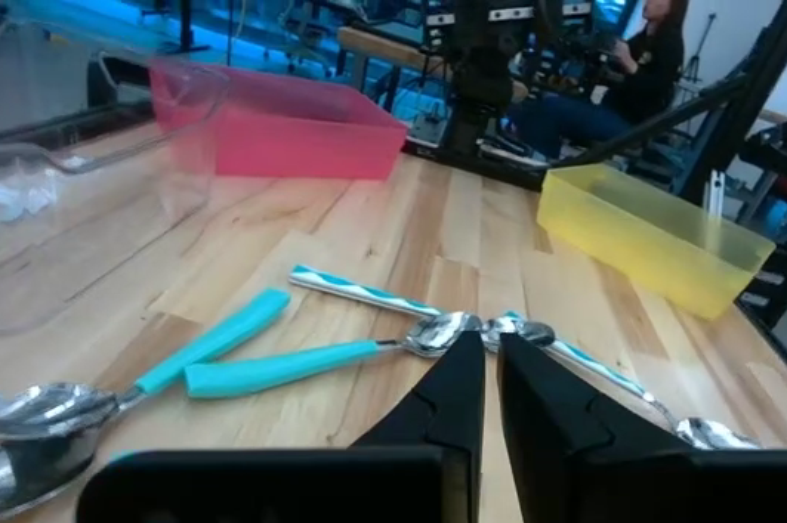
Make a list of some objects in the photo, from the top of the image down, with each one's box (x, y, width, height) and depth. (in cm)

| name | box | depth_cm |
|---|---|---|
| pink plastic bin | [207, 66, 200, 114] | 47.0 |
| yellow plastic bin | [538, 165, 237, 154] | 50.8 |
| teal handled spoon | [185, 312, 297, 87] | 33.1 |

